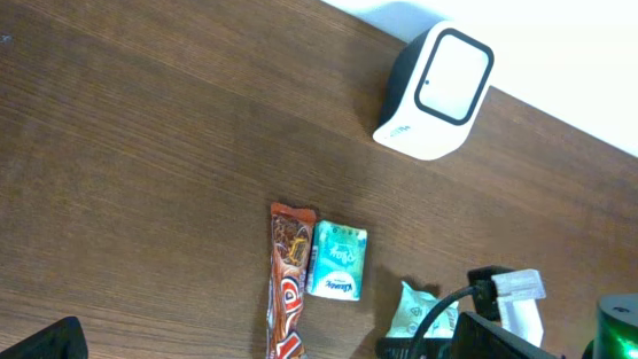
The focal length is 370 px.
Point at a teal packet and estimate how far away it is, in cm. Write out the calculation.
Location: (341, 241)
Opposite edges: (332, 297), (341, 225)
Size in pixels = √((341 - 332)² + (297 - 225)²) = 73 px
Actual size ≈ 7.3 cm
Distance from the camera = focal length · actual size / size in pixels = 370 · 7.3 / 73 = 37.0 cm
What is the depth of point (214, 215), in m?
0.379
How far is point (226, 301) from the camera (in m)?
0.374
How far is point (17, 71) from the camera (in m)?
0.339
